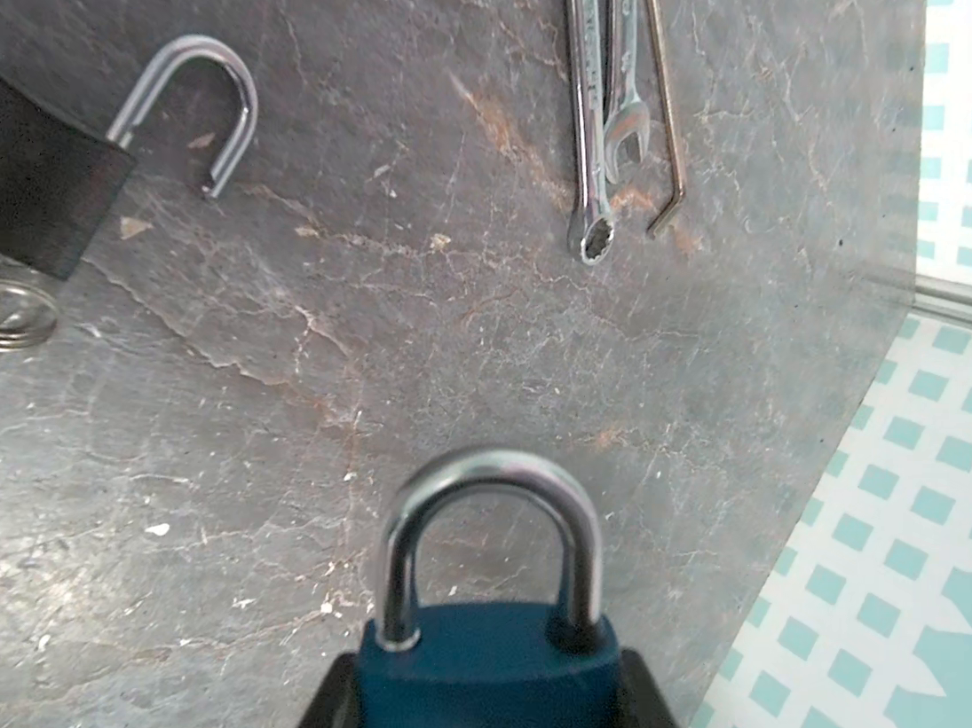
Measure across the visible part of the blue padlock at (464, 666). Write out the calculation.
Physical span ~ 3.6 cm
Edge pixels: (359, 672), (618, 658)
Span in the image = sqrt((618 - 359)**2 + (672 - 658)**2) = 259 px
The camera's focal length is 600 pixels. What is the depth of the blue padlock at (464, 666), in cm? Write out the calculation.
Distance from the camera = focal length * physical span / span in the image = 600 * 3.6 / 259 = 8.3 cm
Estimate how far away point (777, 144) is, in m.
0.33
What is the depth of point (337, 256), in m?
0.17
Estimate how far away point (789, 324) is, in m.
0.43
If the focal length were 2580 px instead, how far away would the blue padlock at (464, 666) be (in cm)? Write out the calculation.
Distance from the camera = focal length * physical span / span in the image = 2580 * 3.6 / 259 = 35.9 cm
